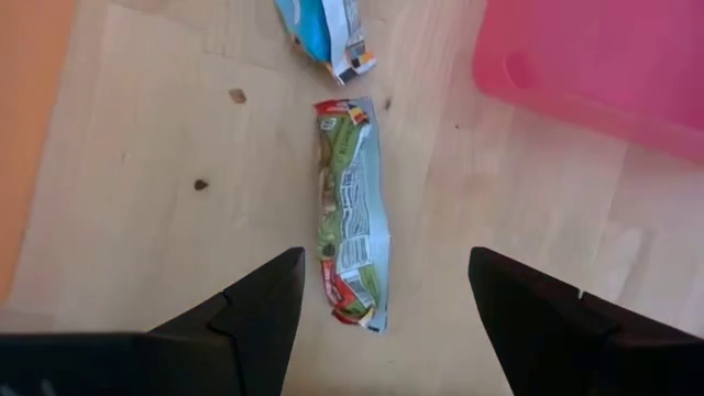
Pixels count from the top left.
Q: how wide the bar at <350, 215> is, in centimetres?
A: It measures about 3.8 centimetres.
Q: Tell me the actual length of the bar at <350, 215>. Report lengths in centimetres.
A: It's about 12.2 centimetres long.
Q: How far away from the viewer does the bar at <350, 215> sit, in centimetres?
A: It's 18.7 centimetres away.
